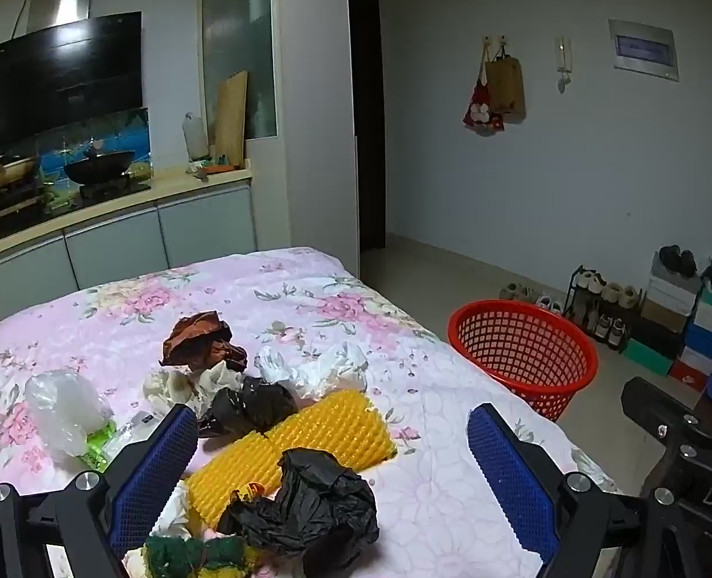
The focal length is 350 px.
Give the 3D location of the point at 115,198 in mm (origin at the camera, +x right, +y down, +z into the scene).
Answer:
(-853, -346, 1023)

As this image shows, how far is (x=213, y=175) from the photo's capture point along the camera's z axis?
1209 millimetres

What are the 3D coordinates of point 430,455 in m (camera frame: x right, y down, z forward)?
(0.058, 0.123, 0.239)

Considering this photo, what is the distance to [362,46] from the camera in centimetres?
207.9

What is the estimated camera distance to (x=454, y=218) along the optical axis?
2336 millimetres

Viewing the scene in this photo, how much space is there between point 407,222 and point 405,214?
5.8 cm

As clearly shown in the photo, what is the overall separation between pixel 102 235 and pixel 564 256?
224.3 cm

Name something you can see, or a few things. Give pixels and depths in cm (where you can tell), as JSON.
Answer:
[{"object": "green-yellow sponge", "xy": [194, 563], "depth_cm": 12.8}, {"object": "black crumpled bag", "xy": [314, 511], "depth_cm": 14.5}, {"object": "yellow foam net", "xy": [308, 443]}, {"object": "kitchen counter", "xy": [102, 208], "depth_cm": 96.1}, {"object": "pink floral cloth", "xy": [434, 506], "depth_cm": 19.8}, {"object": "smaller black bag", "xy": [251, 406], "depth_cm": 24.1}]

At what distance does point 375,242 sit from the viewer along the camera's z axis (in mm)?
2764

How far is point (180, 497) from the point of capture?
168mm

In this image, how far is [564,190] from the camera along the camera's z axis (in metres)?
1.678

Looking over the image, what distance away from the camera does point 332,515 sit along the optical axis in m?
0.147

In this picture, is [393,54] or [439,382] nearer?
[439,382]

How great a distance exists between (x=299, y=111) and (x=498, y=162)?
1376 millimetres

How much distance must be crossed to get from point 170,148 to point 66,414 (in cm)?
171.8

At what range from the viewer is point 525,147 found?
1770mm

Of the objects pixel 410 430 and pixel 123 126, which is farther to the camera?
pixel 123 126

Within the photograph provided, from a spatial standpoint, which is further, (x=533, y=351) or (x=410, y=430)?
(x=533, y=351)
